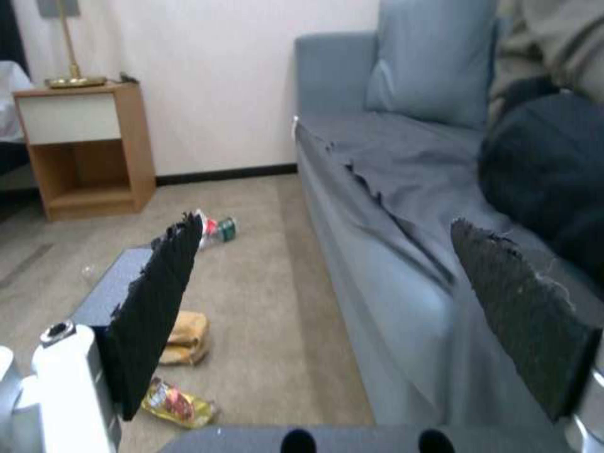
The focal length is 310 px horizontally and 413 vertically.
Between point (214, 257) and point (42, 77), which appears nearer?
point (214, 257)

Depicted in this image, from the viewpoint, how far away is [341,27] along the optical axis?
1.69 metres

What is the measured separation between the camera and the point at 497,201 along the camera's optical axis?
591mm

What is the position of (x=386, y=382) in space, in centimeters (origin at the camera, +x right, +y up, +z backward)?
(14.9, -20.5, -54.4)

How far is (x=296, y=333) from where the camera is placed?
0.84 meters

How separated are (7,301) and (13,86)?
868 millimetres

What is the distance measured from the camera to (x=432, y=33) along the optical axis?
1182 millimetres

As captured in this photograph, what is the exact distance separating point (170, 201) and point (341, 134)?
3.284 feet

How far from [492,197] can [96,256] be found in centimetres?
130.9

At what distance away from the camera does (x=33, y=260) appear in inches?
45.56

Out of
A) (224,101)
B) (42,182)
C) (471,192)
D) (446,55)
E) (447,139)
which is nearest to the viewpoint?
(471,192)

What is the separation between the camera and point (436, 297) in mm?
378

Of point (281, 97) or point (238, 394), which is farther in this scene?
point (281, 97)

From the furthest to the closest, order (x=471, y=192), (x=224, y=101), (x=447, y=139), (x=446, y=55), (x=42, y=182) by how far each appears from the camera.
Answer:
(x=224, y=101) → (x=42, y=182) → (x=446, y=55) → (x=447, y=139) → (x=471, y=192)

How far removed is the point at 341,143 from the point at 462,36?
58.1 centimetres

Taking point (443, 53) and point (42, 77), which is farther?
point (42, 77)

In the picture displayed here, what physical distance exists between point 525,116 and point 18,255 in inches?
65.49

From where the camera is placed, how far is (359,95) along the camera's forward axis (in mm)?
1611

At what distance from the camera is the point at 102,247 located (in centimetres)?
122.5

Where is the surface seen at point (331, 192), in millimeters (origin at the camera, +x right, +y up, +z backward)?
(74, 70, -792)

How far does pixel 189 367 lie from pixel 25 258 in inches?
35.69

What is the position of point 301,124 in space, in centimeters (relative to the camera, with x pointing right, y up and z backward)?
(-0.7, 33.1, -129.6)

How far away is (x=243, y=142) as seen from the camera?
5.876 feet
